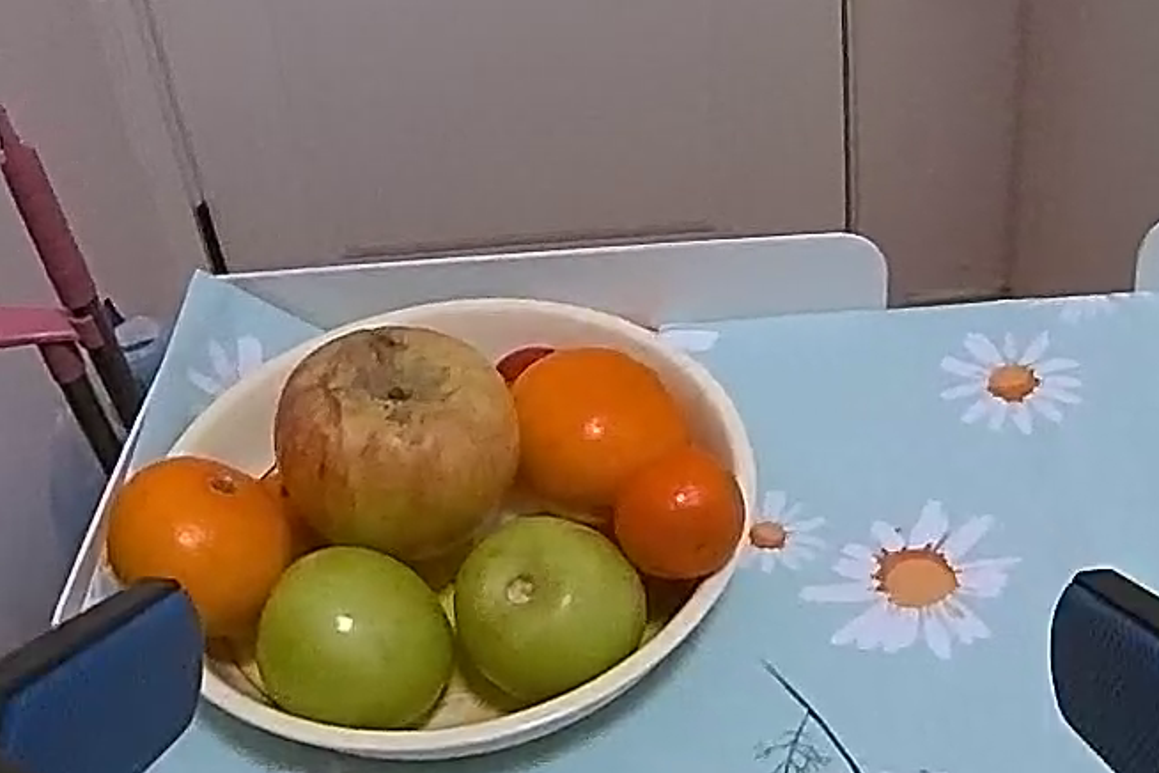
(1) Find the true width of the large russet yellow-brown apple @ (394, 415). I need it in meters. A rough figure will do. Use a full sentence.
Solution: To fit around the large russet yellow-brown apple @ (394, 415), the fingers should spread 0.07 m.
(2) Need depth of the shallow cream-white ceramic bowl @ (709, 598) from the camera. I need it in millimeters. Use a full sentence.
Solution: In this image, the depth of the shallow cream-white ceramic bowl @ (709, 598) is roughly 368 mm.
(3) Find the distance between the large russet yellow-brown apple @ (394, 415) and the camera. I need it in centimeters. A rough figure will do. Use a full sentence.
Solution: Measured from the camera, the large russet yellow-brown apple @ (394, 415) is 37 cm away.
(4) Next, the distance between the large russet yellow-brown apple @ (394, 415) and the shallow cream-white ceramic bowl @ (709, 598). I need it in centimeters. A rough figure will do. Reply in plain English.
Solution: Straight-line distance, the large russet yellow-brown apple @ (394, 415) to the shallow cream-white ceramic bowl @ (709, 598): 10 cm.
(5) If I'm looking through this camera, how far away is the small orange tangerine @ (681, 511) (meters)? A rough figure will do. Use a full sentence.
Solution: From where the picture was taken, the small orange tangerine @ (681, 511) is about 0.36 m away.
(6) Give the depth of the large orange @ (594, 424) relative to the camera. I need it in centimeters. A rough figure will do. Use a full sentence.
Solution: The large orange @ (594, 424) has a depth from the camera of 41 cm.
